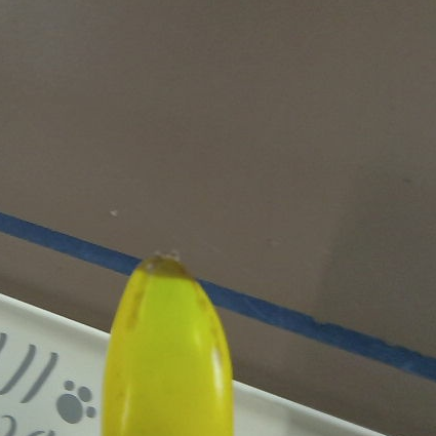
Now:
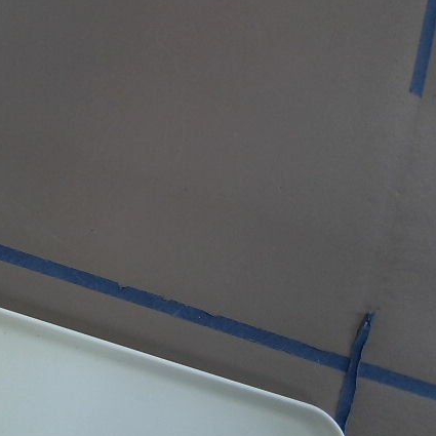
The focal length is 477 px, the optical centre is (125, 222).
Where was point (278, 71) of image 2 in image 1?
out of view
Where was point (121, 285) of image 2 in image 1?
[318, 321]
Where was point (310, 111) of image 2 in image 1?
out of view
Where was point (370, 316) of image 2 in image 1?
out of view
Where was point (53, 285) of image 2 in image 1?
hidden
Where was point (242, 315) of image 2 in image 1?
out of view
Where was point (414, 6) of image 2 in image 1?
out of view
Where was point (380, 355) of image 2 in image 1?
out of view
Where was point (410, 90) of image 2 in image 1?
out of view
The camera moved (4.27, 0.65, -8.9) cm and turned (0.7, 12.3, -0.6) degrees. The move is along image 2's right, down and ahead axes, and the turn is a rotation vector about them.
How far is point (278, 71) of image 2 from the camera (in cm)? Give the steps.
In image 1: out of view, so can't triangulate
Estimated depth ≈ 35.5 cm
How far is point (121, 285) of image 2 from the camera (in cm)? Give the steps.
In image 1: (318, 321)
Lens distortion: small
Without the rotation = (318, 321) rotated by (-0.7, -12.3, 0.6) degrees = (206, 322)
Disparity in x = 206 − 121 = 85 px
Pixels from centre = 206 − 125 = 81 px
Depth = (focal length × move right − pixels from centre × move ahead) / disparity = (477 × 4.27 − 81 × (-8.9)) / 85 = (2036.79 − (-720.9)) / 85 = 2757.69 / 85 = 32.4 cm
